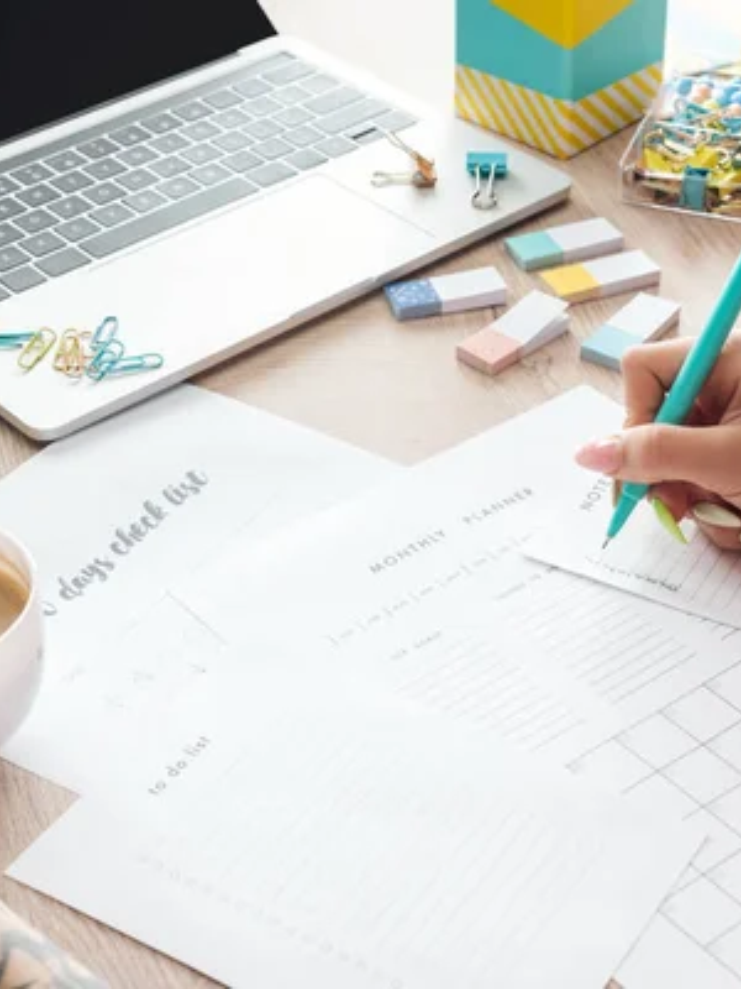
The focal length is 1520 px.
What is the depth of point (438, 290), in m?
0.992
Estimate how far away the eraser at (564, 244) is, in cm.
103.2
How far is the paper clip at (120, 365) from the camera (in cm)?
93.3
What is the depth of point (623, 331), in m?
0.960
